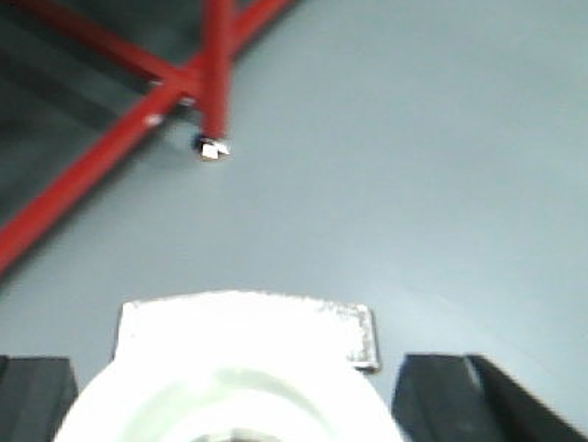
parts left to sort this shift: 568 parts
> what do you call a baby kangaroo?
a joey
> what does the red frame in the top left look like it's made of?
painted metal
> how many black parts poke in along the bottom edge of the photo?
there are two black parts along the bottom edge.
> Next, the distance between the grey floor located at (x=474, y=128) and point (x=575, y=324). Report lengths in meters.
~0.51m
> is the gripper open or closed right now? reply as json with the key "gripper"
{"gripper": "open"}
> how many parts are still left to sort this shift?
there are 568 parts left to sort this shift.
